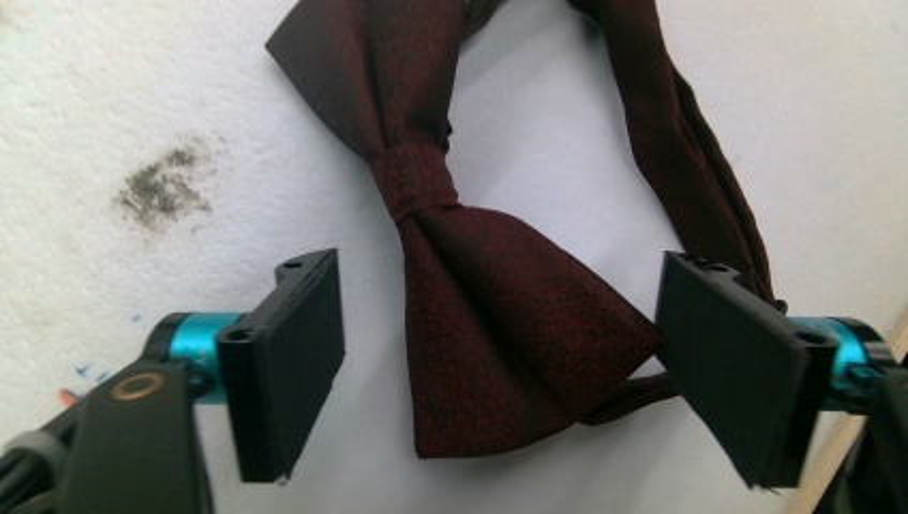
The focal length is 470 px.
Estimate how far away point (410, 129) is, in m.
0.093
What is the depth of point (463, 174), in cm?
12.9
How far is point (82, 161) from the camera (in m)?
0.124
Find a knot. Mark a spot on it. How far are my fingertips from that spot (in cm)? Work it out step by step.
Where the fingertips would meet: pixel (493, 287), depth ≈ 11.4 cm
Knot: pixel (412, 174), depth ≈ 9.1 cm
Ahead = object depth - fingertip depth = 9.1 - 11.4 = -2.3 cm
Right of the fingertips ≈ -1.8 cm
Down from the fingertips ≈ -2.4 cm
Distance = √(ahead² + right² + down²) = √((-2.3)² + (-1.8)² + (-2.4)²) = 3.8 cm
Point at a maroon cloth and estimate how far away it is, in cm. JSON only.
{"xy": [532, 341], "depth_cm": 8.3}
